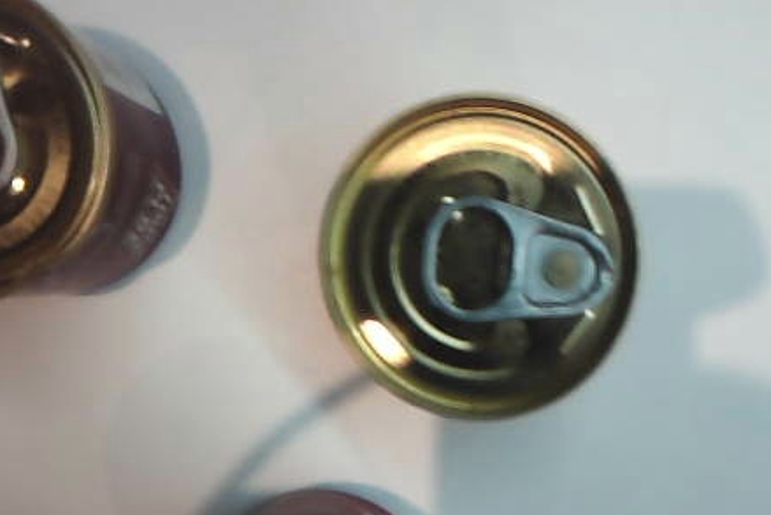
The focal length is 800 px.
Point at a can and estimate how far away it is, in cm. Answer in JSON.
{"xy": [44, 153], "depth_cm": 13.4}
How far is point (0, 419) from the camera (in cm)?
17.5
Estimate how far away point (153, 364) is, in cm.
17.4
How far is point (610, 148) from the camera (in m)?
0.171
